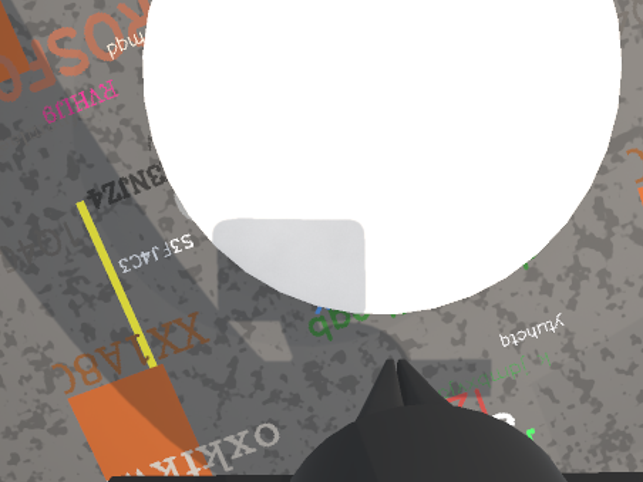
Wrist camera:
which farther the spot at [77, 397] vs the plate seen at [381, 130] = The spot at [77, 397].
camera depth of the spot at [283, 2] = 21.4 cm.
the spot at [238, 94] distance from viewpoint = 21.9 cm.
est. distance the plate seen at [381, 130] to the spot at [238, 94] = 7.6 cm.
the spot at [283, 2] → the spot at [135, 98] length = 9.3 cm.
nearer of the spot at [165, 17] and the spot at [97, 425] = The spot at [165, 17].
